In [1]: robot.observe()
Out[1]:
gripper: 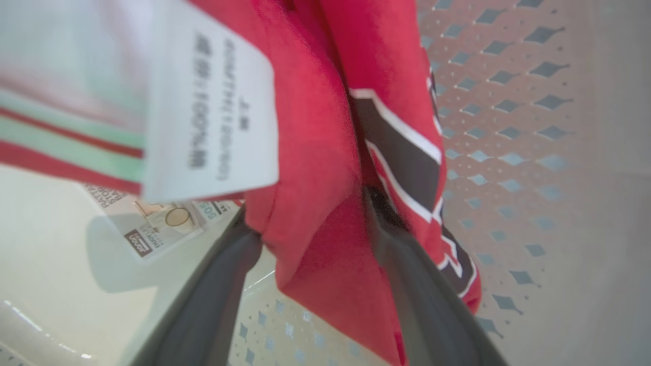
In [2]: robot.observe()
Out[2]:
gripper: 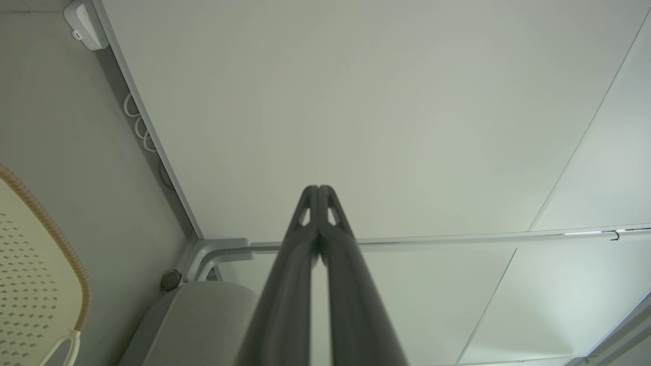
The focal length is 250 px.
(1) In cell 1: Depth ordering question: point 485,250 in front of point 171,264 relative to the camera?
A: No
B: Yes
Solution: B: Yes
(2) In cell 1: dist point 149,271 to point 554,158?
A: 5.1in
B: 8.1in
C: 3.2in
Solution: B: 8.1in
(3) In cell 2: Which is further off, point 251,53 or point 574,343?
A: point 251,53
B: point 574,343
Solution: B: point 574,343
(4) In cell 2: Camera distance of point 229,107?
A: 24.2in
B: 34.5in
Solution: A: 24.2in
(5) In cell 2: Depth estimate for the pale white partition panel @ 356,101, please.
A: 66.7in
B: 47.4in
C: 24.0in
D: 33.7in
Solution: C: 24.0in
